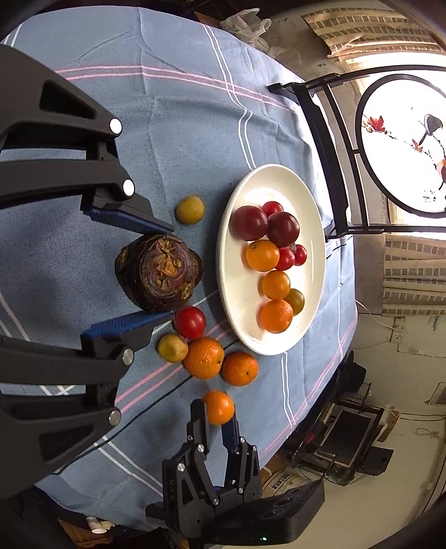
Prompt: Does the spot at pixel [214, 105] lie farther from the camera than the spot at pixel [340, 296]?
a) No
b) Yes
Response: a

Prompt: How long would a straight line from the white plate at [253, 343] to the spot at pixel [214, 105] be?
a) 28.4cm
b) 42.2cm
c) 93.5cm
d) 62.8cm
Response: a

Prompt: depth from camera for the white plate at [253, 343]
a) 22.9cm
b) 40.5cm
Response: a

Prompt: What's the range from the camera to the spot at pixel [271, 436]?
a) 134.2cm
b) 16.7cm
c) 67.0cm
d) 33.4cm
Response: d

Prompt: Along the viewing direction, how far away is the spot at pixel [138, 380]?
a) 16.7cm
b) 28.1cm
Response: a

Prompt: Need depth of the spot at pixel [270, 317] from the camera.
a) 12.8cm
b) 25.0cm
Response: b

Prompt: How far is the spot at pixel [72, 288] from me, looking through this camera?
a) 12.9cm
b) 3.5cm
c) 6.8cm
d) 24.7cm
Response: a

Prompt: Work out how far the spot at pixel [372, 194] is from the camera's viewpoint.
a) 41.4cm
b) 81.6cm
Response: b

